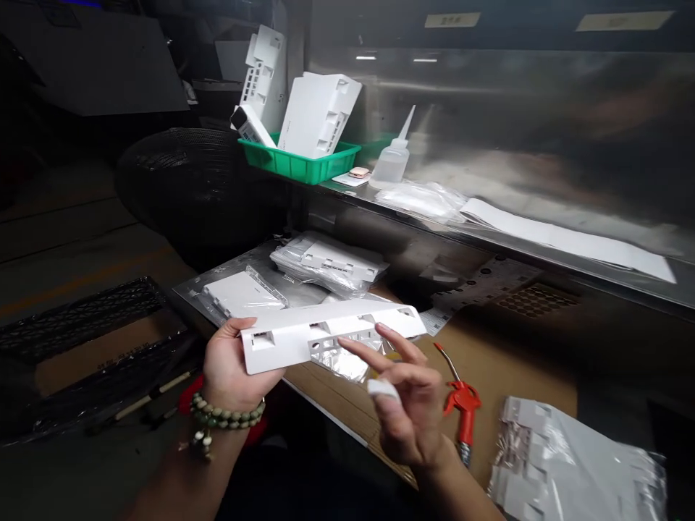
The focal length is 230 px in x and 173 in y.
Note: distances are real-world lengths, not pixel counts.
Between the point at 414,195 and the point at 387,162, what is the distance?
0.364 ft

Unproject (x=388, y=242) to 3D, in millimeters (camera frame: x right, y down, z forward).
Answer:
(140, -81, 824)

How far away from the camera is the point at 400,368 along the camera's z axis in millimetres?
191

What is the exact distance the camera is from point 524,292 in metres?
0.615

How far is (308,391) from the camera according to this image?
0.499m

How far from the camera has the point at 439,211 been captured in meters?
0.467

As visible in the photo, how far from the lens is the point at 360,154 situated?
60.0 cm

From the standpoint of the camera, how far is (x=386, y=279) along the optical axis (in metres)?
0.800

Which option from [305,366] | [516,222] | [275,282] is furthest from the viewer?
[275,282]

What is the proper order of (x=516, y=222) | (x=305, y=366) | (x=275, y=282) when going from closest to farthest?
1. (x=516, y=222)
2. (x=305, y=366)
3. (x=275, y=282)

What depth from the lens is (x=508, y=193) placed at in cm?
49.2

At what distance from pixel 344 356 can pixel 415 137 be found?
711 millimetres

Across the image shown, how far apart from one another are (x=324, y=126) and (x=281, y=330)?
506 millimetres

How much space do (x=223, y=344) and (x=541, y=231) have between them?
546 mm

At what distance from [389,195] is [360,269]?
0.286m

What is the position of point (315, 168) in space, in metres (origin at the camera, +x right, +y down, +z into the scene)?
(-0.069, -0.256, 0.478)

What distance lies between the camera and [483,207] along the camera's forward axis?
489 millimetres

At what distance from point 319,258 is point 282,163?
13.23 inches

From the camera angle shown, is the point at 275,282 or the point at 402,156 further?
the point at 275,282

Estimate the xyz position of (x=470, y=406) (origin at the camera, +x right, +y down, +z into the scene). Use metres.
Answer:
(0.268, 0.426, 0.534)

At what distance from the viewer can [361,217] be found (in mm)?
814
